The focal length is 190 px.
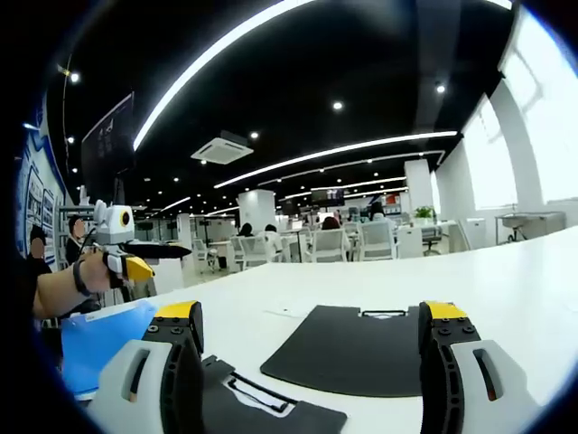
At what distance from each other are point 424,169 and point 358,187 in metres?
2.341

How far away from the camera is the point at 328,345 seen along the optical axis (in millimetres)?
276

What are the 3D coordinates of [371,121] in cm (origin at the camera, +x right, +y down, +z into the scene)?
(124.6, -193.1, 326.9)

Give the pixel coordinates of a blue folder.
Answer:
[99, 339]

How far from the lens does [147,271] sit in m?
0.163

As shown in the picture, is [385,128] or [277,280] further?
[385,128]

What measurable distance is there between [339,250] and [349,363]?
7.903ft

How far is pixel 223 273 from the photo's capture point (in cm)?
408.6

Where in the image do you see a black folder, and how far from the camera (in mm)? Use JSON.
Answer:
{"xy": [352, 348], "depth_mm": 257}

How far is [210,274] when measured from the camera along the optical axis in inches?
155.61

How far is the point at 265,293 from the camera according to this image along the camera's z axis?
611 millimetres

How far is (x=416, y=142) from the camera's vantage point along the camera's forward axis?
13.712 ft

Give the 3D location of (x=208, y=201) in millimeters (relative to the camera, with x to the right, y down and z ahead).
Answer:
(-2974, -554, 5121)

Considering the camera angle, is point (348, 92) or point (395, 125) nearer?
point (348, 92)

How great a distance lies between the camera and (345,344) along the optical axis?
0.890 feet

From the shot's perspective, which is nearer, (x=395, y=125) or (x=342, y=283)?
(x=342, y=283)

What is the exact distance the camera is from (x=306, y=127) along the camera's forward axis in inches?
132.86

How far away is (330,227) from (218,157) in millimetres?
2671

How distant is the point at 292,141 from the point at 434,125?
3.252 metres
